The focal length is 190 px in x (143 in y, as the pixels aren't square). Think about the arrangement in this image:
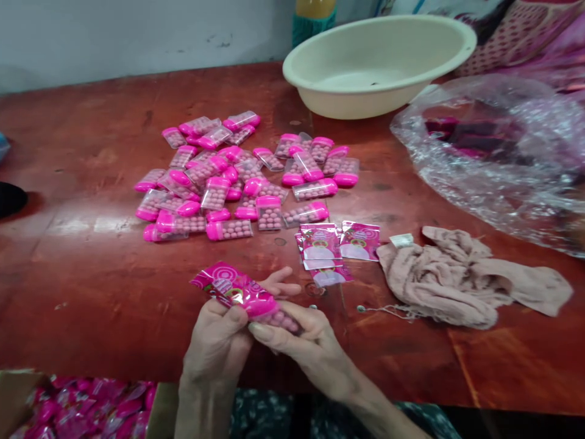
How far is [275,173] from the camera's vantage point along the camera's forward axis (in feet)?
1.159

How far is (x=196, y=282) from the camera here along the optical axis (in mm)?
162

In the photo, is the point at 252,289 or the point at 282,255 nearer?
the point at 252,289

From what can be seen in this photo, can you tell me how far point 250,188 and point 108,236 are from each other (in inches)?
10.65

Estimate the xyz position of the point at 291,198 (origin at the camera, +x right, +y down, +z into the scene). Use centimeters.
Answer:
(-0.3, -4.7, 32.6)

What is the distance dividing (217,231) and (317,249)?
0.151 metres

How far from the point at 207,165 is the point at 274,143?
0.161 metres

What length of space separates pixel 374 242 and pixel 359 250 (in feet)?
0.093

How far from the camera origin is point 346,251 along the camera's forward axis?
0.290 m

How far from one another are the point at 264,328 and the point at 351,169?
12.97 inches

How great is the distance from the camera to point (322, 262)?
0.280 metres

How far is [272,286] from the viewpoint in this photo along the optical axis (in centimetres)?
18.1

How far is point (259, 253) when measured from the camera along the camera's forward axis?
0.283 m

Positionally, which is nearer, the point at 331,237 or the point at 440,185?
the point at 331,237

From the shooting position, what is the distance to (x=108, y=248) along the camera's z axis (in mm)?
271

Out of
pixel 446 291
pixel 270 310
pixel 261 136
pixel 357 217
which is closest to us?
pixel 270 310

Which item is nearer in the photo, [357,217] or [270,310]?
[270,310]

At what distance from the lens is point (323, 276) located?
27.5 cm

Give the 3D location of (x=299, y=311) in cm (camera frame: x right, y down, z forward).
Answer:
(0.5, 11.8, 19.1)

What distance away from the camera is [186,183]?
267mm

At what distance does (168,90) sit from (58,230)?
540 mm

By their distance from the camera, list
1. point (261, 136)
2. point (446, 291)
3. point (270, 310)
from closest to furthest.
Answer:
point (270, 310) → point (446, 291) → point (261, 136)

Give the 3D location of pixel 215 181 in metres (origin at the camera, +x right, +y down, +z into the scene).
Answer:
(-0.128, -0.083, 0.299)
